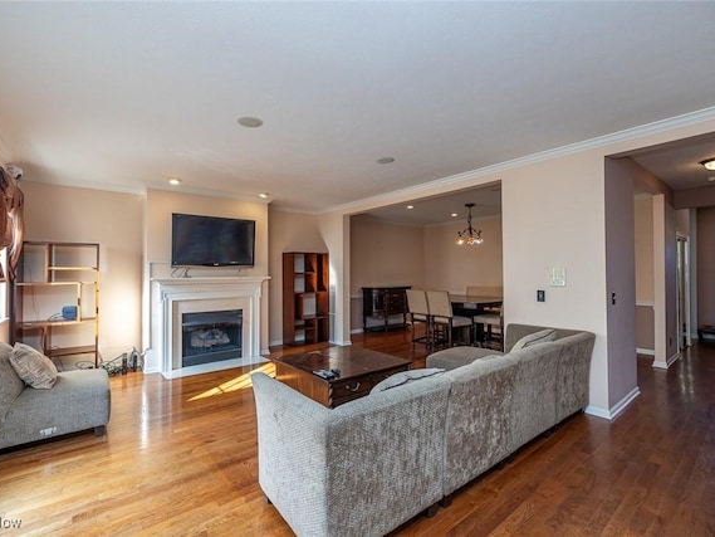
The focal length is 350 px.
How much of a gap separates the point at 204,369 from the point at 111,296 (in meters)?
1.66

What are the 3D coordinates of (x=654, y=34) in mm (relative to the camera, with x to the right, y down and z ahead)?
(1522, -1201, 1818)

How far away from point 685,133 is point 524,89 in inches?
61.4

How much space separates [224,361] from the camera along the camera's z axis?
529cm

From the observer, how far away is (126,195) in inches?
198

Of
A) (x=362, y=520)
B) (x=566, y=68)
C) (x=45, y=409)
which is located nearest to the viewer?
(x=362, y=520)

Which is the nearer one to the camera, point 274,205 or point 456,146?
point 456,146

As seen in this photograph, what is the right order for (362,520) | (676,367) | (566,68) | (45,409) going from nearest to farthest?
(362,520) → (566,68) → (45,409) → (676,367)

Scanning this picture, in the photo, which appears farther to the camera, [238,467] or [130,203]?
[130,203]

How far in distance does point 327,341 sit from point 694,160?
229 inches

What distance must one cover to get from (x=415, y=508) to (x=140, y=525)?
1.49m

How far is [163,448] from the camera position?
273 centimetres

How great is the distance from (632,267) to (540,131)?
76.0 inches

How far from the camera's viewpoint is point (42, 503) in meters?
2.07

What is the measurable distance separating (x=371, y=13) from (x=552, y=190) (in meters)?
2.77

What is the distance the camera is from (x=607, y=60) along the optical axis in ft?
6.69

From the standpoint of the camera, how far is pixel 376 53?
1.93 metres

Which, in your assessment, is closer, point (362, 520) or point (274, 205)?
point (362, 520)

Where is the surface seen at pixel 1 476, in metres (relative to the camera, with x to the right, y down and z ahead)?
(-2.42, 1.41, 2.35)

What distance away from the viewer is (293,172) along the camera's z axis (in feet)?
13.9

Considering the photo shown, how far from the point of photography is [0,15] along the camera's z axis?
1615 millimetres

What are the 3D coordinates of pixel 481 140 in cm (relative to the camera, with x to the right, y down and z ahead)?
(115, -118, 325)

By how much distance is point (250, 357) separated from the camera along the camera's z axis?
551cm
